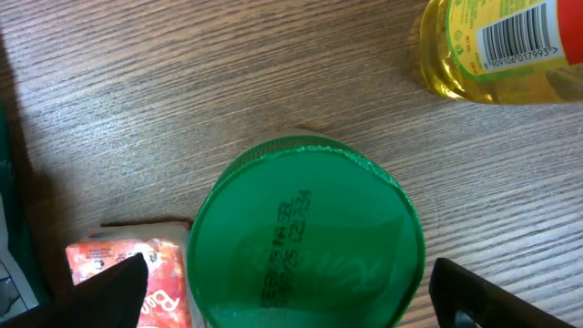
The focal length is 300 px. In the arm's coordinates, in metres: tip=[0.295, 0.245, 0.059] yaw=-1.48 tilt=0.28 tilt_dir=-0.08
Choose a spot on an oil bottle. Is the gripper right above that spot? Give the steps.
Oil bottle: at (496, 50)
Where the gripper would land: (287, 271)
Error right in the picture ≈ 0.074 m
Error up in the picture ≈ 0.073 m
Picture right, in the arm's axes = (cos(yaw), sin(yaw)) = (cos(-1.48), sin(-1.48)) = (0.091, -0.996)
Picture up, in the arm's axes = (-sin(yaw), cos(yaw)) = (0.996, 0.091)
Move = error right * picture right + error up * picture up = 0.074 * (0.091, -0.996) + 0.073 * (0.996, 0.091) = (0.079, -0.067) m
New position = tip + move = (0.295, 0.245) + (0.079, -0.067) = (0.374, 0.178) m
Distance to move = sqrt(0.079^2 + (-0.067)^2) = 0.104 m
Lined up (within 0.02 m)? 0.104 >= 0.02, so no
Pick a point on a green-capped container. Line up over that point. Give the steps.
Green-capped container: at (310, 238)
Where the gripper would land: (287, 271)
Error right in the picture ≈ 0.006 m
Error up in the picture ≈ 0.018 m
Picture right, in the arm's axes = (cos(yaw), sin(yaw)) = (cos(-1.48), sin(-1.48)) = (0.091, -0.996)
Picture up, in the arm's axes = (-sin(yaw), cos(yaw)) = (0.996, 0.091)
Move = error right * picture right + error up * picture up = 0.006 * (0.091, -0.996) + 0.018 * (0.996, 0.091) = (0.018, -0.004) m
New position = tip + move = (0.295, 0.245) + (0.018, -0.004) = (0.313, 0.241) m
Distance to move = sqrt(0.018^2 + (-0.004)^2) = 0.018 m
Lined up already (within 0.02 m)? 0.018 < 0.02, so yes
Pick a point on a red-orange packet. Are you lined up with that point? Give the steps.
Red-orange packet: at (166, 284)
Where the gripper would land: (287, 271)
Error right in the picture ≈ -0.056 m
Error up in the picture ≈ -0.030 m
Picture right, in the arm's axes = (cos(yaw), sin(yaw)) = (cos(-1.48), sin(-1.48)) = (0.091, -0.996)
Picture up, in the arm's axes = (-sin(yaw), cos(yaw)) = (0.996, 0.091)
Move = error right * picture right + error up * picture up = -0.056 * (0.091, -0.996) + (-0.030) * (0.996, 0.091) = (-0.035, 0.053) m
New position = tip + move = (0.295, 0.245) + (-0.035, 0.053) = (0.260, 0.298) m
Distance to move = sqrt((-0.035)^2 + 0.053^2) = 0.064 m
Lined up (within 0.02 m)? 0.064 >= 0.02, so no
